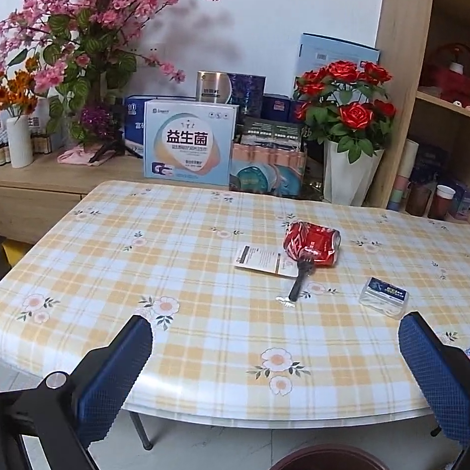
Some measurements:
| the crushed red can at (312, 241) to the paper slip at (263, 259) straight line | 10.7 centimetres. |
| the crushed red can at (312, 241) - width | 9.9 centimetres. |
